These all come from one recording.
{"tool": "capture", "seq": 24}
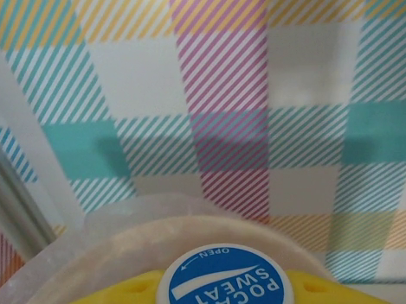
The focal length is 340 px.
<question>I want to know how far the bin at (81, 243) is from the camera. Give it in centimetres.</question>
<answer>29.3 cm</answer>
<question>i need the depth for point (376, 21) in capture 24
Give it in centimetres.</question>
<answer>30.5 cm</answer>
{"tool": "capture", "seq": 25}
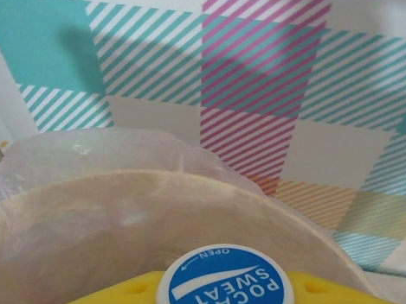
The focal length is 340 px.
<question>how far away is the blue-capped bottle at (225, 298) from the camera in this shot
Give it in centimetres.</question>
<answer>7.1 cm</answer>
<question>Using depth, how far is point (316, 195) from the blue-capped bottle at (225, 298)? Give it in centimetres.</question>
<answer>32.9 cm</answer>
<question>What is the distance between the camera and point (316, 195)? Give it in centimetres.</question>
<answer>37.6 cm</answer>
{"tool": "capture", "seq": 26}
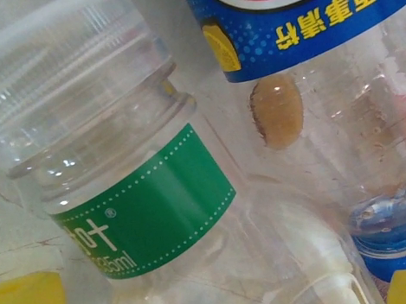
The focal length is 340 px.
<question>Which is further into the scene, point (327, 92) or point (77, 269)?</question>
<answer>point (77, 269)</answer>
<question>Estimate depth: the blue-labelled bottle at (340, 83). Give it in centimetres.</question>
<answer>7.9 cm</answer>
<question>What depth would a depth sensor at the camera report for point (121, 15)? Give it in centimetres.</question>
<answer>6.4 cm</answer>
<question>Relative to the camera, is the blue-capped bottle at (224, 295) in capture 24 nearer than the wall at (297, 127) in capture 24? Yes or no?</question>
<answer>yes</answer>
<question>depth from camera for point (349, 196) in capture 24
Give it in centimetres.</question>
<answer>43.9 cm</answer>
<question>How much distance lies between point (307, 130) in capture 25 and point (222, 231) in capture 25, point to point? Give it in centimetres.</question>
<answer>13.7 cm</answer>
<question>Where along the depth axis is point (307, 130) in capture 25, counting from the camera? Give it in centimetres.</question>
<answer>30.8 cm</answer>
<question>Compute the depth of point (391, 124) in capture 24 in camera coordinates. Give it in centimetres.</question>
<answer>36.8 cm</answer>
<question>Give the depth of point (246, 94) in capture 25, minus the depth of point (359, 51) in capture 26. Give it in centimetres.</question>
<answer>21.6 cm</answer>
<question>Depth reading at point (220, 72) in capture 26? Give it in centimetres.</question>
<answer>12.0 cm</answer>
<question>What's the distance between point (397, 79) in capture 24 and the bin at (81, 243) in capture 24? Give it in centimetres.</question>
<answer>34.1 cm</answer>
